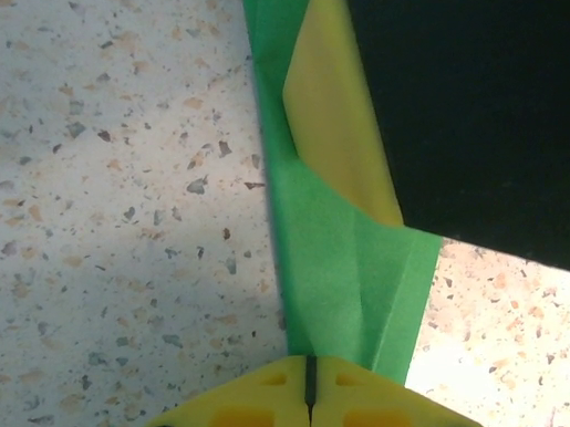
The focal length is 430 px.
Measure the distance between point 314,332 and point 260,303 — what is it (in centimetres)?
1.4

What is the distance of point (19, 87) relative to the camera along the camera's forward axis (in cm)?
8.8

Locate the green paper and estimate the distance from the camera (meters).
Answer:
[344,281], 0.097 meters

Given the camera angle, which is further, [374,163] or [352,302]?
[352,302]

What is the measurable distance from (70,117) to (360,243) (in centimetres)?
6.7

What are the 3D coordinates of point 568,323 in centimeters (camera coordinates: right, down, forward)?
(7.2, 2.8, 10.5)

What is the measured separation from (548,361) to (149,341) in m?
0.096

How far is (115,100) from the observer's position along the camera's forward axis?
0.091 metres

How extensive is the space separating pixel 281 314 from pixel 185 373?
0.077ft

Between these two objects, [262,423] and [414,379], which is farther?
[414,379]

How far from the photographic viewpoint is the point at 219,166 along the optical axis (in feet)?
0.307

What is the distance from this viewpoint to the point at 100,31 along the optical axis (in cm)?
9.1

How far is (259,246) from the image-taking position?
9.4 centimetres

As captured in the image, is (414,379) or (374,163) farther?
(414,379)

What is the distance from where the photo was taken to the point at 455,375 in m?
0.100

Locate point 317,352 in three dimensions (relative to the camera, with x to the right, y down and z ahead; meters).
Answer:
(0.007, 0.031, 0.094)

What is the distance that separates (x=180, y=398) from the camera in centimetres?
9.0

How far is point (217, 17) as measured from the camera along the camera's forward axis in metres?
0.095
